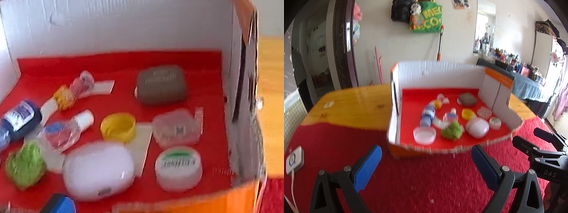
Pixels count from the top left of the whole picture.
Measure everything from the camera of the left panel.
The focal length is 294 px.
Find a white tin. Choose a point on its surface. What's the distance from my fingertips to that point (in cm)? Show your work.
Where the fingertips would meet: at (185, 197), depth ≈ 12.9 cm
White tin: at (179, 167), depth ≈ 19.6 cm
Forward = object depth - fingertip depth = 19.6 - 12.9 = 6.7 cm
Right of the fingertips ≈ -0.4 cm
Down from the fingertips ≈ -0.2 cm
Total distance = √(forward² + right² + down²) = √(6.7² + (-0.4)² + (-0.2)²) = 6.7 cm
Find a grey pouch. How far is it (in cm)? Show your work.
Position in the image: (161, 84)
Edge pixels: (135, 88), (186, 82)
Size in pixels = √((186 - 135)² + (88 - 82)²) = 51 px
Real size ≈ 5.0 cm
Distance = focal length · real size / size in pixels = 294 · 5.0 / 51 = 28.8 cm
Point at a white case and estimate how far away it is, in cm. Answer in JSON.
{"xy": [99, 170], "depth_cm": 18.8}
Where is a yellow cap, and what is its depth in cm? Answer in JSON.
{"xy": [118, 126], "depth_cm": 25.5}
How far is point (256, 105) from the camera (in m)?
0.194
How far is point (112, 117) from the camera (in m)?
0.258
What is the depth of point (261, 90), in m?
0.318
